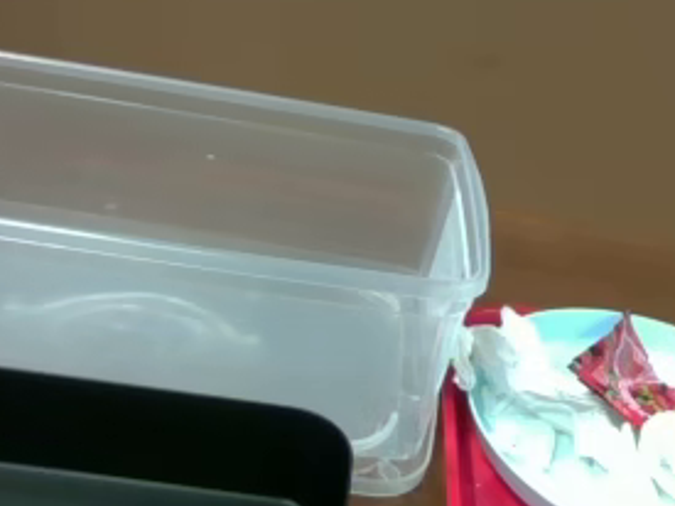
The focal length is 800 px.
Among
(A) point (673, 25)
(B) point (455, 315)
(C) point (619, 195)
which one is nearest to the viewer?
(B) point (455, 315)

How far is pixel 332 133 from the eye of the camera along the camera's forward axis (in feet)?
1.457

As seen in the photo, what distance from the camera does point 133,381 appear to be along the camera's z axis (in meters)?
0.320

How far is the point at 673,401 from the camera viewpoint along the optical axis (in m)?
0.362

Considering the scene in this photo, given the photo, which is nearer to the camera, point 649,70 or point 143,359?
point 143,359

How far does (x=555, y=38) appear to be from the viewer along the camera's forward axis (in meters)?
0.556

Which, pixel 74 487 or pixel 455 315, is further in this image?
pixel 74 487

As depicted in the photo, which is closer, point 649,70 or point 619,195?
point 649,70

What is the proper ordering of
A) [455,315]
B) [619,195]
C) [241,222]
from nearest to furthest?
[455,315] < [241,222] < [619,195]

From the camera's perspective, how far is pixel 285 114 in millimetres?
442

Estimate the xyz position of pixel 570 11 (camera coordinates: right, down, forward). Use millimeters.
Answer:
(163, -168, 546)

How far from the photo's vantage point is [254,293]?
0.291 m

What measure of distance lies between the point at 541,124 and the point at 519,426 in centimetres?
30.9

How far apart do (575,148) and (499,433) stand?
1.032 ft

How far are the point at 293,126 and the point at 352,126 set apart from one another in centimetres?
3.2

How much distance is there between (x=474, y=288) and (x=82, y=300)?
142 millimetres

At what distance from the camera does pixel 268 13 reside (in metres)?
0.574

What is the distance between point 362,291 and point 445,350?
0.155 feet

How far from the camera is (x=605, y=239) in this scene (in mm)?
590

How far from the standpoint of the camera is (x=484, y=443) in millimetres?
340

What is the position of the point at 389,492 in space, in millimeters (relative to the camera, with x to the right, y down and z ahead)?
(22, 101, 332)

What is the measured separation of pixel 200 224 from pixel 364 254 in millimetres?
97

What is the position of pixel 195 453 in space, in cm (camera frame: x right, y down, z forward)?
(-5.5, 8.0, 32.2)
